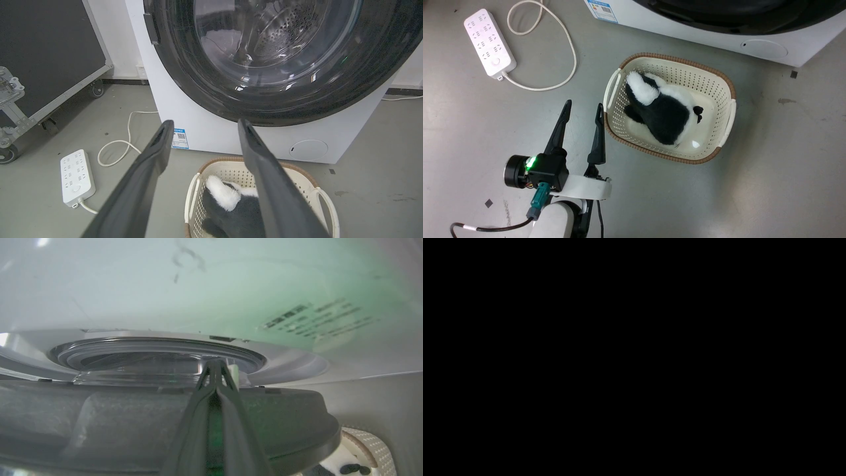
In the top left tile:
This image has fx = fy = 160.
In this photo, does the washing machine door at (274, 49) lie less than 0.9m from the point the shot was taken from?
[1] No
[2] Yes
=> 2
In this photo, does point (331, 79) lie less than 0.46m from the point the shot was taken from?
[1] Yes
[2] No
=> 1
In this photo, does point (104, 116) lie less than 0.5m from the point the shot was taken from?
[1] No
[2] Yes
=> 1
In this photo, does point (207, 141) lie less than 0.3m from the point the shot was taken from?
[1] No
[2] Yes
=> 1
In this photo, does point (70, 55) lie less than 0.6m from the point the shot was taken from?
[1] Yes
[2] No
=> 2
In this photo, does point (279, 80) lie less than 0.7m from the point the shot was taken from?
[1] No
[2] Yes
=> 2
